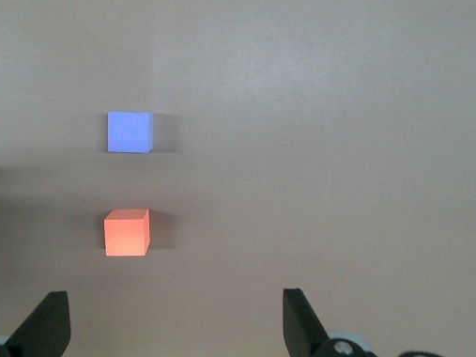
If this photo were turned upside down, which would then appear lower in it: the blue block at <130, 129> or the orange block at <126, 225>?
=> the blue block
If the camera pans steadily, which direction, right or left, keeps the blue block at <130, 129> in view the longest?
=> left
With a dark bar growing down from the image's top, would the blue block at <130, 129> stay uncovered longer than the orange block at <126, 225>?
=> no
